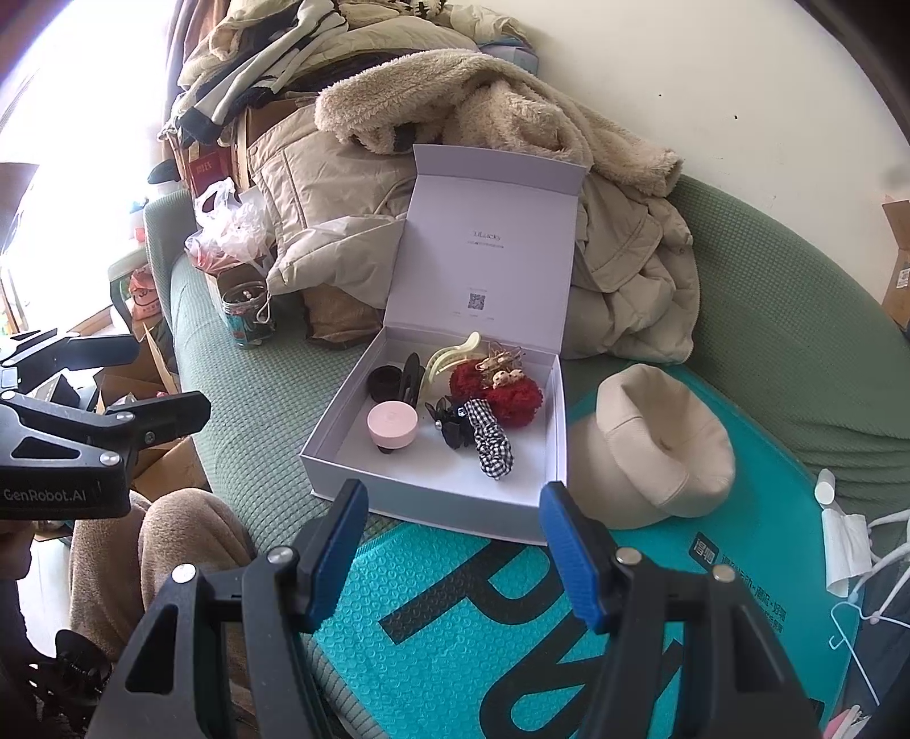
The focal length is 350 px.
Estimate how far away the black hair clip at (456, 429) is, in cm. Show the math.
Real size ≈ 5.8 cm
Endpoints: (440, 398), (465, 446)
Size in the image = sqrt((465 - 440)^2 + (446 - 398)^2) = 54 px
Distance = focal length * real size / size in the image = 350 * 5.8 / 54 = 37.6 cm
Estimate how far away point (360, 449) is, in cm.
35.0
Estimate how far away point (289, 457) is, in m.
0.335
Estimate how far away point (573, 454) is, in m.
0.336
